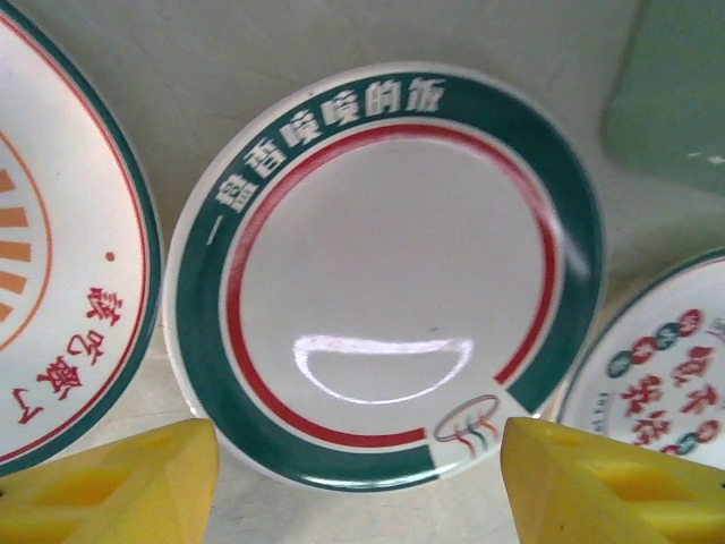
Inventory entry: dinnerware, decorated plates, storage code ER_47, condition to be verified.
Q1. How far is the green-rimmed plate at (385, 273) away from the sunburst plate at (56, 261)? A rough figure will do. Don't use digits.
A1. Twelve centimetres.

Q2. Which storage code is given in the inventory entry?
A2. ER_47

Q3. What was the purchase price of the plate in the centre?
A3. The photo cannot show that.

Q4. What's the depth of the sunburst plate at (56, 261) in this frame? A rough figure will do. Don't use digits.
A4. Sixteen centimetres.

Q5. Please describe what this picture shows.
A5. Seen between two yellow gripper fingers, a round white plate with a green rim, a red ring and Chinese characters lies on a pale grey surface, with two other decorated round dishes partly visible at the sides and a pale green object in the upper right corner.

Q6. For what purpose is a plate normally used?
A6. Serving or holding food.

